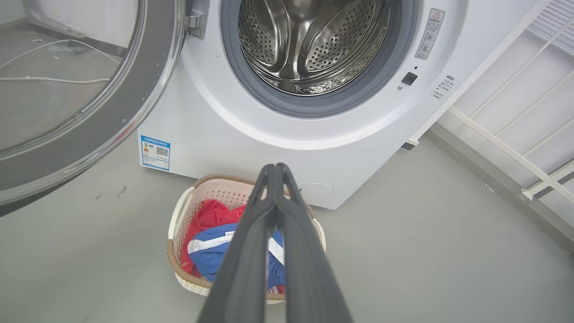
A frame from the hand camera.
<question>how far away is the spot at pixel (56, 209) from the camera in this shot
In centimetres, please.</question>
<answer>About 47.0 centimetres.</answer>
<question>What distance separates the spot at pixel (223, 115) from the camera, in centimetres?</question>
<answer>About 47.8 centimetres.</answer>
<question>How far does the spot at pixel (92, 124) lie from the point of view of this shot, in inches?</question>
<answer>About 10.3 inches.</answer>
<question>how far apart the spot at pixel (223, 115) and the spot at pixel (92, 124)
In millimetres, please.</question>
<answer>About 244 millimetres.</answer>
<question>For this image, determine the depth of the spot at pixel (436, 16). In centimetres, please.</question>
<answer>About 35.8 centimetres.</answer>
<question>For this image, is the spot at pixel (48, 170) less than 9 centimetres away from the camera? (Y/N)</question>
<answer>N.</answer>
